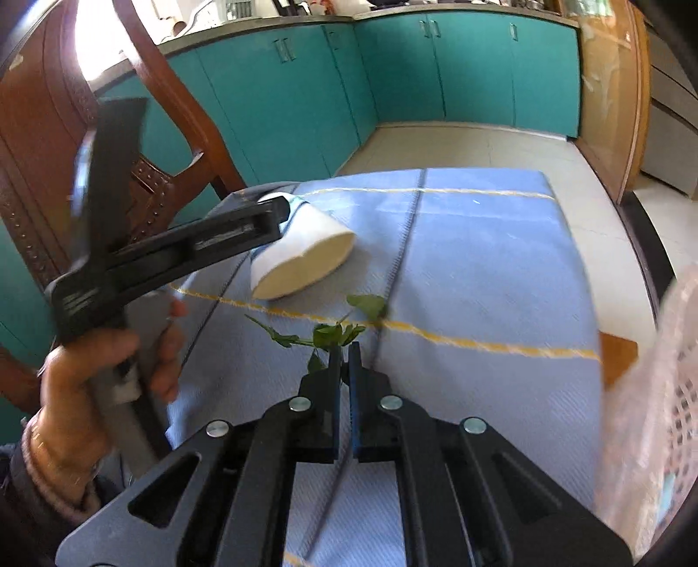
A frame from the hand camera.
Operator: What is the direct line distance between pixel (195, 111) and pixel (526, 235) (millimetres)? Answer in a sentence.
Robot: The vector from pixel (195, 111) to pixel (526, 235) has a length of 404 mm.
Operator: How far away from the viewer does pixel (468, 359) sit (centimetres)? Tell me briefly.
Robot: The range from the camera to pixel (468, 359) is 13.7 cm.
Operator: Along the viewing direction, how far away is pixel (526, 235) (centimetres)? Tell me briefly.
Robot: Looking through the camera, pixel (526, 235) is about 17.5 cm away.
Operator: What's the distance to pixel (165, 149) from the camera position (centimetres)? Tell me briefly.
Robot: The range from the camera to pixel (165, 149) is 44.4 cm.
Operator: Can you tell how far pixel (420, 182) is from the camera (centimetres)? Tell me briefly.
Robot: The camera sees pixel (420, 182) at a depth of 26.0 cm.
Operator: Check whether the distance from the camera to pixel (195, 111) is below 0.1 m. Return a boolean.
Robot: False
